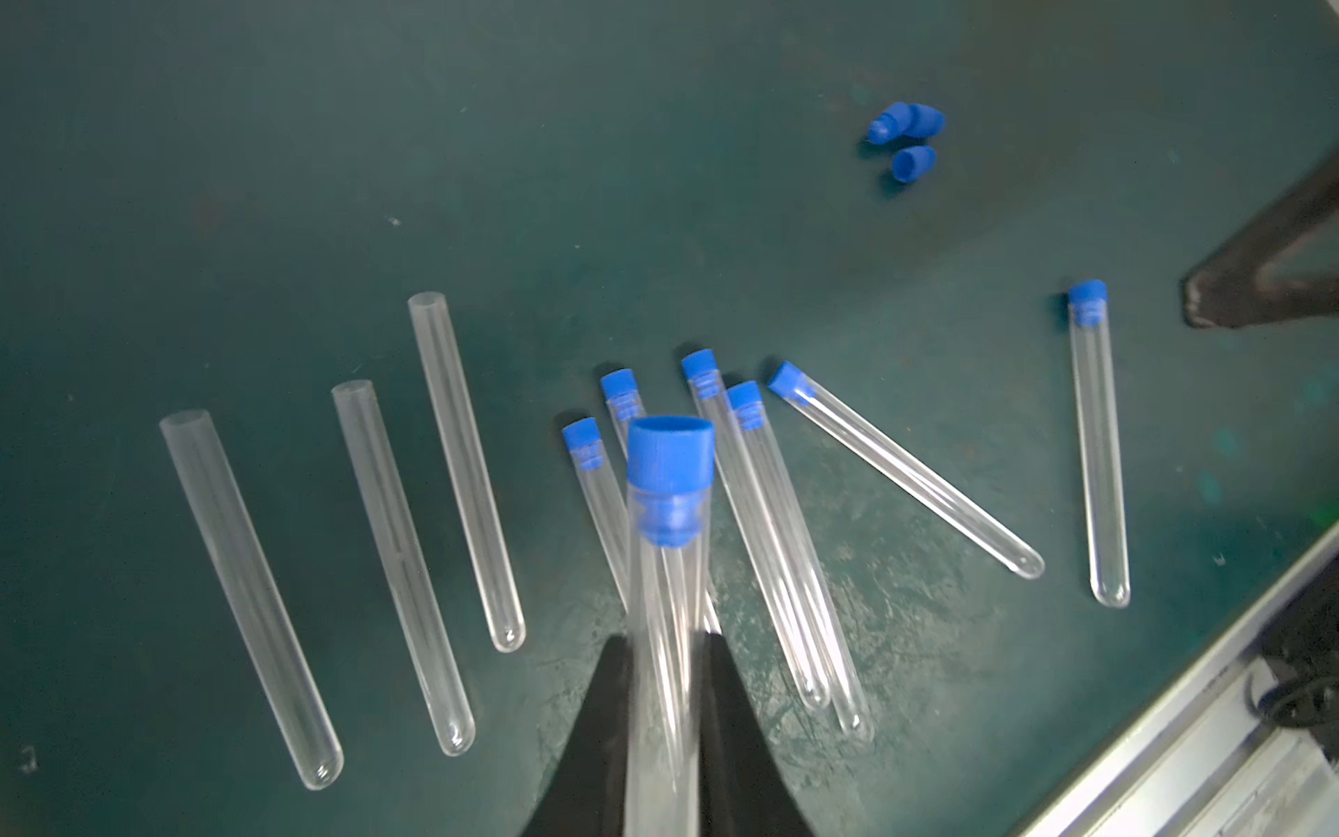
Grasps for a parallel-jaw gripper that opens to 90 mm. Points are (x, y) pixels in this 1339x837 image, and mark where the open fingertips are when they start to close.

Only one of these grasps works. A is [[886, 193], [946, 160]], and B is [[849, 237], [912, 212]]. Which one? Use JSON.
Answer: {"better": "A", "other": "misses"}

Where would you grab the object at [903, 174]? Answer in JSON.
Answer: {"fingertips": [[884, 184], [941, 156]]}

